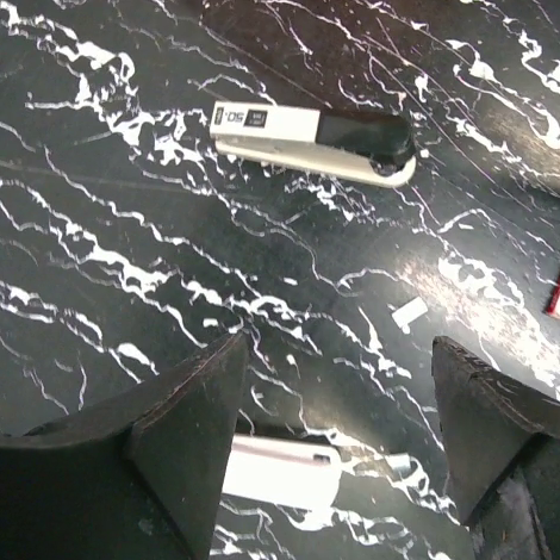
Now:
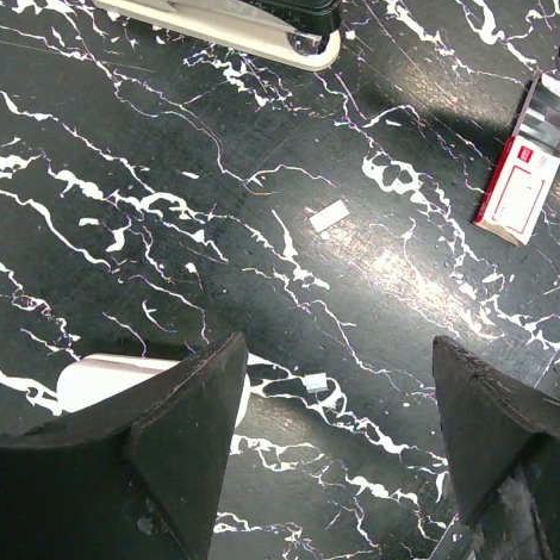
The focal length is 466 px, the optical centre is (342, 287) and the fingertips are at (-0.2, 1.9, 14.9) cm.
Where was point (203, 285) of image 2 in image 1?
[301, 374]
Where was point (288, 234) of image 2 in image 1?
[374, 329]
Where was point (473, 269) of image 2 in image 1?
[548, 357]
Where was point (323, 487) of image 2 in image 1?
out of view
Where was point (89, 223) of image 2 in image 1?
[211, 324]
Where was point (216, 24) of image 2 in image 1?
[310, 158]
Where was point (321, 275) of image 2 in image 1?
[403, 365]
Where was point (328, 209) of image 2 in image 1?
[408, 306]
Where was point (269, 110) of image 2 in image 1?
[356, 223]
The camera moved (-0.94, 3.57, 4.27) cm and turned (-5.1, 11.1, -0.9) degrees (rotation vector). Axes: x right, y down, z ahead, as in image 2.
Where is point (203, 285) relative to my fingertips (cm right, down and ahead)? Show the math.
In image 1: (301, 374)
Lens distortion: small
Without the rotation = (301, 374) rotated by (5.1, -11.1, 0.9) degrees = (207, 333)
Parallax in y = 333 − 285 = 48 px
Pixels from centre = 333 − 287 = 46 px
Depth = (focal length × move down − pixels from centre × move ahead) / parallax = (466 × 3.57 − 46 × 4.27) / 48 = (1663.62 − 196.42) / 48 = 1467.2 / 48 = 30.6 cm
Right of the camera = (x − centre x) × depth / focal length = (203 − 342) × 30.6 / 466 = -9.1 cm
Down from the camera = (y − centre y) × depth / focal length = (285 − 287) × 30.6 / 466 = -0.1 cm
Offset = (right, down, depth) − fingertips = (-9.1, -0.1, 30.6) − (-0.2, 1.9, 14.9) = (-8.9, -2.0, 15.7) cm
Would closing now pinch that exact spot? no
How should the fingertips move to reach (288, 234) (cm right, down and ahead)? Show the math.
In image 1: (374, 329)
Lens distortion: small
Without the rotation = (374, 329) rotated by (5.1, -11.1, 0.9) degrees = (283, 287)
Parallax in y = 287 − 234 = 53 px
Pixels from centre = 287 − 287 = 0 px
Depth = (focal length × move down − pixels from centre × move ahead) / parallax = (466 × 3.57 − 0 × 4.27) / 53 = (1663.62 − 0) / 53 = 1663.62 / 53 = 31.4 cm
Right of the camera = (x − centre x) × depth / focal length = (288 − 342) × 31.4 / 466 = -3.6 cm
Down from the camera = (y − centre y) × depth / focal length = (234 − 287) × 31.4 / 466 = -3.6 cm
Offset = (right, down, depth) − fingertips = (-3.6, -3.6, 31.4) − (-0.2, 1.9, 14.9) = (-3.4, -5.5, 16.5) cm
Would closing now pinch that exact spot? no
